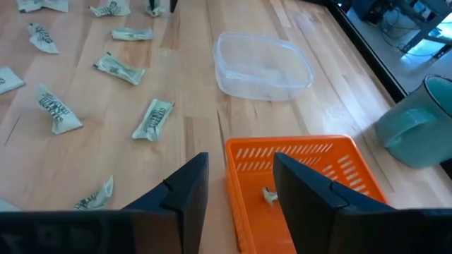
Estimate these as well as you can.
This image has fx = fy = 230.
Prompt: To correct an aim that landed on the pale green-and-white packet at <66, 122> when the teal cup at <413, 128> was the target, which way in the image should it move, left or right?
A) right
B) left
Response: A

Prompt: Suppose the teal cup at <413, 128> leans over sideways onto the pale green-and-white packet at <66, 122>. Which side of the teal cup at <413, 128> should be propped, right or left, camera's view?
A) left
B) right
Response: A

